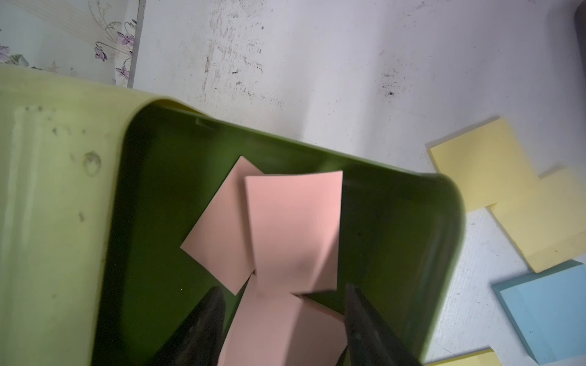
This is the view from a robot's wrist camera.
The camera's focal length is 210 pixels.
From this vantage point, how far off is the pink sticky note at pixel (283, 252), in millimetres? A rough figure will do. Answer in a sentence. It's 130 mm away.
I'm curious how wide the pink sticky note at pixel (283, 252) is. Give it in millimetres. A rough figure will do. Tell me briefly. The pink sticky note at pixel (283, 252): about 55 mm.
